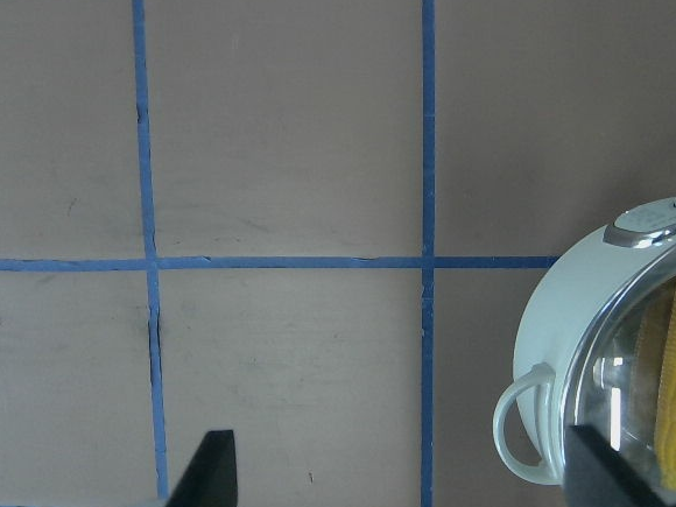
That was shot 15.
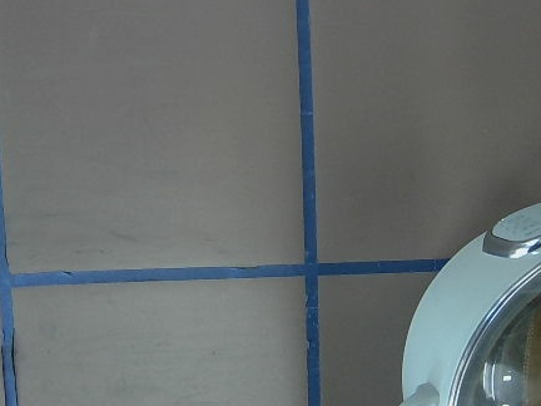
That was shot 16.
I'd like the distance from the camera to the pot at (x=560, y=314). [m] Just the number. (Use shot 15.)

0.351

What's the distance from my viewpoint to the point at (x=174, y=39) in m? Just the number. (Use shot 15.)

0.450

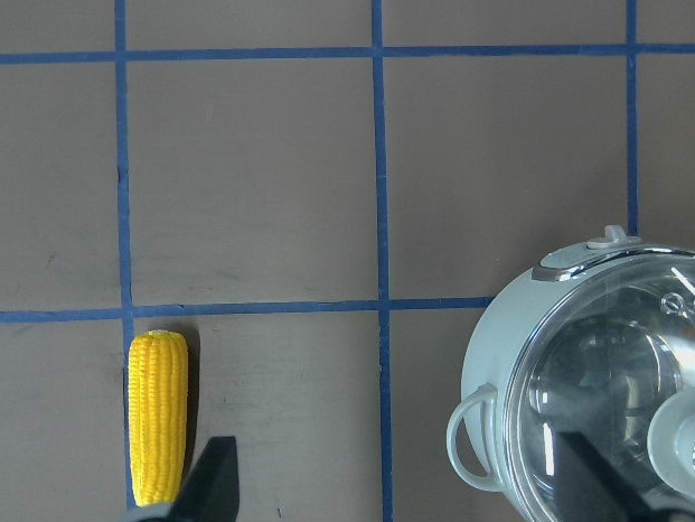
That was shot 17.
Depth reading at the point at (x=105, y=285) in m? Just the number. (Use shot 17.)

0.486

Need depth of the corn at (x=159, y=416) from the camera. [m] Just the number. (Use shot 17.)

0.444

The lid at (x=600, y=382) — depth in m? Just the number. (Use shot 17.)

0.429

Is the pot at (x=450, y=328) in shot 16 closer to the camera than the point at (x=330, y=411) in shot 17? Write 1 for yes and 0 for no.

1

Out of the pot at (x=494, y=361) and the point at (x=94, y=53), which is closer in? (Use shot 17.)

pot at (x=494, y=361)

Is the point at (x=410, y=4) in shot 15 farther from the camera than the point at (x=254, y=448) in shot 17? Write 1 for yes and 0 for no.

0

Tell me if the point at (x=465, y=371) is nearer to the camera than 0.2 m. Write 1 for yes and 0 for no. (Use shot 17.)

0

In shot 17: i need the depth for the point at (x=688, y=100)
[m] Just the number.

0.489

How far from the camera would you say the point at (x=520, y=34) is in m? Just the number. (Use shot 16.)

0.439

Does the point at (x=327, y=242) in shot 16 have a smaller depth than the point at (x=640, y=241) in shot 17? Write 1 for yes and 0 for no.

0

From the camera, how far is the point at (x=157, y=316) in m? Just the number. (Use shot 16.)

0.458

